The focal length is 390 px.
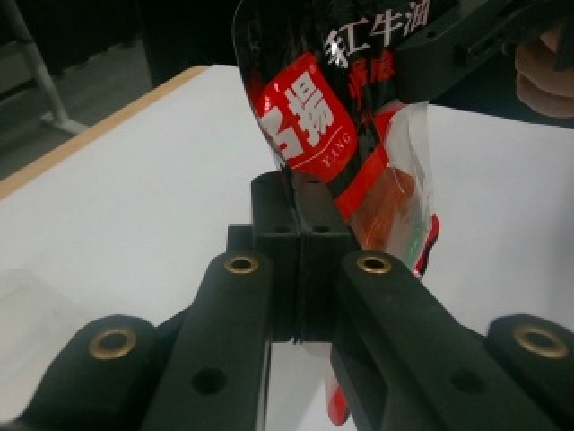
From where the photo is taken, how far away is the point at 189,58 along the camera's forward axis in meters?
1.359

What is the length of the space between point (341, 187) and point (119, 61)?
2.499m

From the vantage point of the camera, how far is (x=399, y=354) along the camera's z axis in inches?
2.21

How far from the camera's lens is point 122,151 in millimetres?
421

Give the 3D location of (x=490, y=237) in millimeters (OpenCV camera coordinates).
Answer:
(164, 18, 326)

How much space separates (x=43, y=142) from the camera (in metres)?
1.594

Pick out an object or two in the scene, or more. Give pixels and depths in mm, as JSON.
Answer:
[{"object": "pouch", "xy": [309, 115], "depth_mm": 102}]

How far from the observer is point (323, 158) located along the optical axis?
4.30 inches

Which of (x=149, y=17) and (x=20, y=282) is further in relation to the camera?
(x=149, y=17)

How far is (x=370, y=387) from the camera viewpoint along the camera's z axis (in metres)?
0.071

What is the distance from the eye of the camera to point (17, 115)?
1.769 meters

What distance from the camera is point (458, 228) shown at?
334 mm

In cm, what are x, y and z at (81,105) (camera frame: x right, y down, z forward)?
(-100.9, -54.3, 182.9)

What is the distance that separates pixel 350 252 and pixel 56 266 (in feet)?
0.989

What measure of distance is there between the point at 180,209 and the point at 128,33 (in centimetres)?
244.7

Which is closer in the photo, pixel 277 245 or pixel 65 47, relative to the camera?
pixel 277 245

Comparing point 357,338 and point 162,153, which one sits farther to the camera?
point 162,153

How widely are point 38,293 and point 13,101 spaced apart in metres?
2.144
